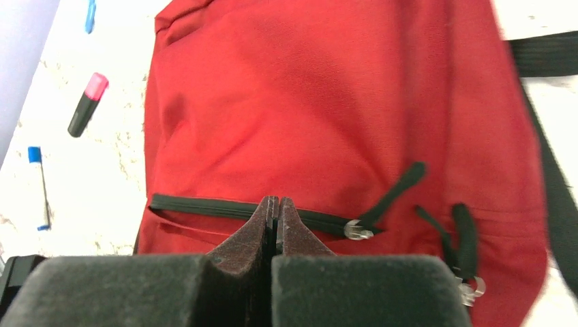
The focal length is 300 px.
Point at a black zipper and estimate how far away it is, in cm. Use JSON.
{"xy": [326, 223], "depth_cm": 17.3}
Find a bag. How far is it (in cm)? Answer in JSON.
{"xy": [343, 105], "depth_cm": 17.9}
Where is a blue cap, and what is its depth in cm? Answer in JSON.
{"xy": [35, 156], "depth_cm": 48.7}
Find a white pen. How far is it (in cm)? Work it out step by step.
Position in the image: (37, 190)
Opposite edges: (30, 146), (41, 230)
Size in the image = sqrt((41 - 30)^2 + (230 - 146)^2) = 85 px
Physical size ≈ 14.3 cm
Distance = focal length * physical size / size in the image = 300 * 14.3 / 85 = 50.5 cm
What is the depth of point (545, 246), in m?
0.179
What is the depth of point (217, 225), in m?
0.234
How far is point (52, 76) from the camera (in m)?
0.496
